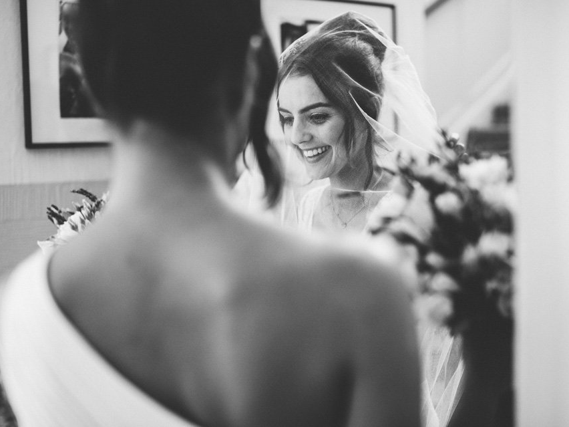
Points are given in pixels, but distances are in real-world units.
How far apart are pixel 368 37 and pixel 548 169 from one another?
0.90 metres

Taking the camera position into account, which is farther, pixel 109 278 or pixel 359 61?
pixel 359 61

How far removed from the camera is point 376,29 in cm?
168

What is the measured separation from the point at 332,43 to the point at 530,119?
0.87m

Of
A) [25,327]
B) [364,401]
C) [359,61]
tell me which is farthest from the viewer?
[359,61]

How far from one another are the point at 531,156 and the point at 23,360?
674mm

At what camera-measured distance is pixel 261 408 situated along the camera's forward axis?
508 millimetres

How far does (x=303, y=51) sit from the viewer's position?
1.65 meters

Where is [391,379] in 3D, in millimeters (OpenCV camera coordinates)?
(84, 131, 502)

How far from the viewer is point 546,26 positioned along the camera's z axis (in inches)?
33.4

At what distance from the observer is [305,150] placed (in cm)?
167

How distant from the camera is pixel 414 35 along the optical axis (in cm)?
248

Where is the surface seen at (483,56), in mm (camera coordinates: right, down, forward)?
(712, -563, 2277)

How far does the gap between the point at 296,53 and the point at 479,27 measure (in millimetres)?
1015

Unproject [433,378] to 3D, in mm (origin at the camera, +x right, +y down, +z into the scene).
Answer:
(368, 407, 1568)

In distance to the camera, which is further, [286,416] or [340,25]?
[340,25]

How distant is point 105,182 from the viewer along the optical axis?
81.2 inches

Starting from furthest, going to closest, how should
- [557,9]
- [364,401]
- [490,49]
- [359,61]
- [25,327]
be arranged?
[490,49], [359,61], [557,9], [25,327], [364,401]

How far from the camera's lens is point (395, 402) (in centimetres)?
51

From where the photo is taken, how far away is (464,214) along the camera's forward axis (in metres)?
0.74

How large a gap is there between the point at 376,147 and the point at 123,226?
47.5 inches

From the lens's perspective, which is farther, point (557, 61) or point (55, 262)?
point (557, 61)

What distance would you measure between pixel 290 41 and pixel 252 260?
74.3 inches
